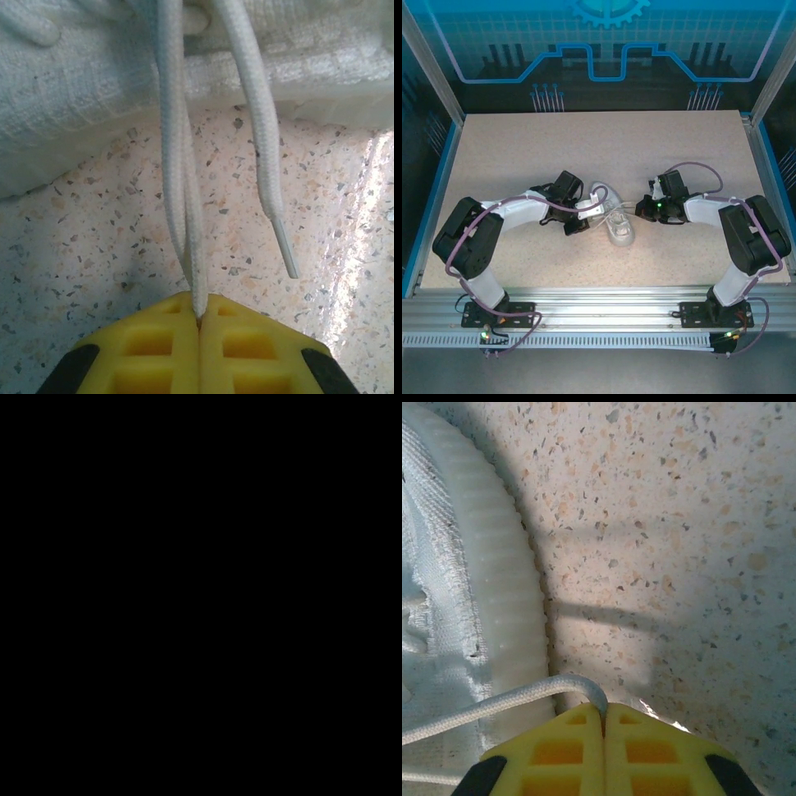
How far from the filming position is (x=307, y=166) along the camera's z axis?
112 mm

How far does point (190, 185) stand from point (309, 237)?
0.189 feet

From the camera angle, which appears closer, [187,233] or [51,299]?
[187,233]

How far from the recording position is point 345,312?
0.11 metres

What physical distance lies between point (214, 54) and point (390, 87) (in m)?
0.04

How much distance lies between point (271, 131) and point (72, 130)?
0.158 feet

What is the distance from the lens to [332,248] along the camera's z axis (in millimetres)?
111

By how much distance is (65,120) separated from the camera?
0.07 m

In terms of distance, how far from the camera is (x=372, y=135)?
0.368 ft

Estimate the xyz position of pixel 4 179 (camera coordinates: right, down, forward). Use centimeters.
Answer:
(-5.6, -0.5, 9.2)

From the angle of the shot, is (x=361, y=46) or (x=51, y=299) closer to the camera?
(x=361, y=46)

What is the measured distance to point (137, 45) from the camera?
0.223ft

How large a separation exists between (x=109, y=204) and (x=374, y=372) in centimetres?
10.9

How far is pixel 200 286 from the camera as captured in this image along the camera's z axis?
0.08m

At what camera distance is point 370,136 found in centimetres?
11.2

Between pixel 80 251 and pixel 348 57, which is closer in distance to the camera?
pixel 348 57

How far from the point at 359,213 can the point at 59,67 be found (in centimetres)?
10.2

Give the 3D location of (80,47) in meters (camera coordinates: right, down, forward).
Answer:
(-0.025, -0.032, 0.068)

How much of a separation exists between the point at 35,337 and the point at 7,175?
0.06 metres

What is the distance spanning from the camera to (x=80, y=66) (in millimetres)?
69

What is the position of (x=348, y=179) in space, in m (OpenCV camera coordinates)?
(0.053, -0.006, 0.112)
